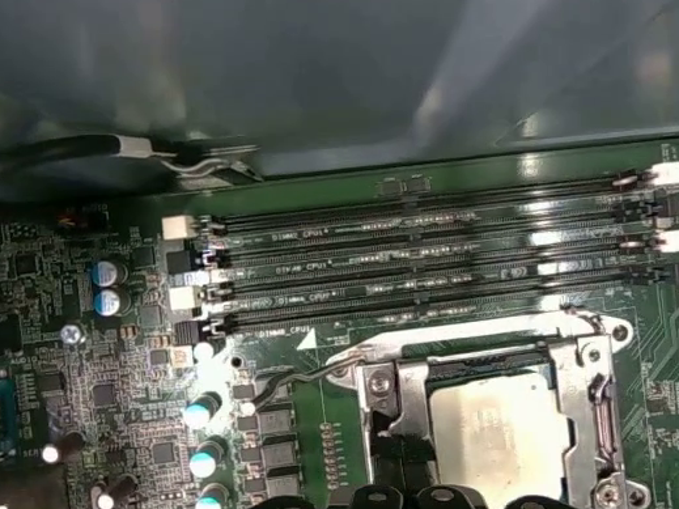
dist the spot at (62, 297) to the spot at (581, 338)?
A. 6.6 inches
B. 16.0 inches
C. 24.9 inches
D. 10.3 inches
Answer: A
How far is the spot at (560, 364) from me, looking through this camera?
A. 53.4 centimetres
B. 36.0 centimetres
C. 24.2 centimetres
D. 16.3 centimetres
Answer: D
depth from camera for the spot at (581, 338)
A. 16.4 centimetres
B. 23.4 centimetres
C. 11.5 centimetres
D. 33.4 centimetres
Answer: A
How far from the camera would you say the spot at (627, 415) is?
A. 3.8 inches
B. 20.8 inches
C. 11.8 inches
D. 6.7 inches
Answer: D
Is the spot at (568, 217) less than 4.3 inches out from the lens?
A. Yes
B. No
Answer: B
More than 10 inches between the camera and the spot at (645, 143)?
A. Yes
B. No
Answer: B
